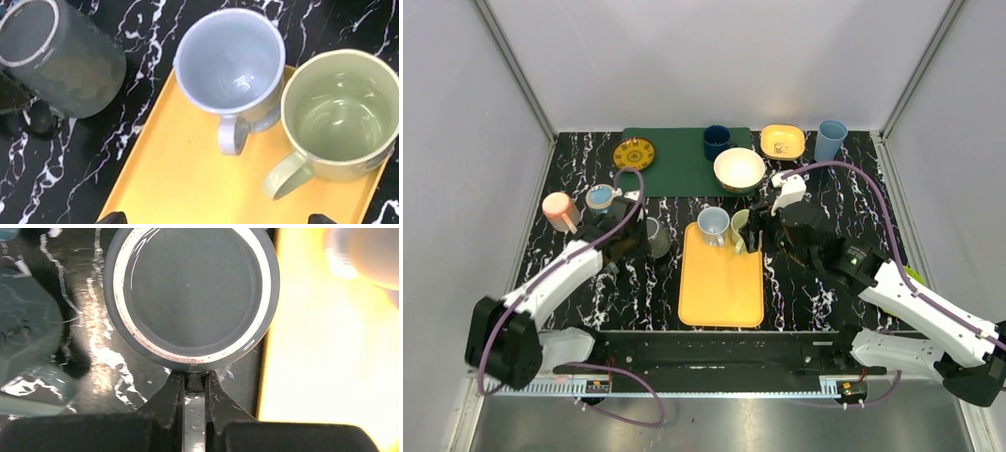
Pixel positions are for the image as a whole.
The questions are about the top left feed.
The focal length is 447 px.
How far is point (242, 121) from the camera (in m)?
0.348
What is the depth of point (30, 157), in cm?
47.3
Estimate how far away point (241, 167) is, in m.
0.415
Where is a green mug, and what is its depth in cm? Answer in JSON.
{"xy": [344, 116], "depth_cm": 39.7}
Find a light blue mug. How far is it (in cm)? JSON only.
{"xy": [228, 72], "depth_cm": 38.7}
